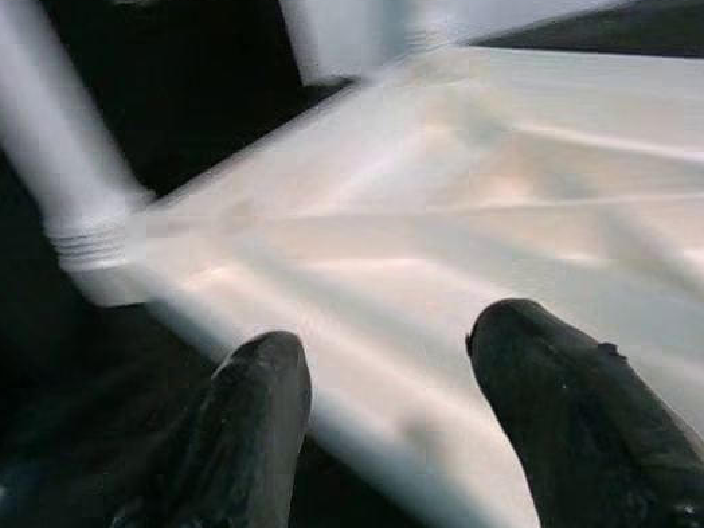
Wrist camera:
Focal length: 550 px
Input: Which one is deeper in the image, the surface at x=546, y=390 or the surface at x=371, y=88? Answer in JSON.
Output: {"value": "surface at x=371, y=88"}
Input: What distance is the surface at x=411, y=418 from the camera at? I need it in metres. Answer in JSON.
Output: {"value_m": 0.198}
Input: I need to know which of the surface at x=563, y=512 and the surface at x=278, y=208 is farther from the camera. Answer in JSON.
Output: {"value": "surface at x=278, y=208"}
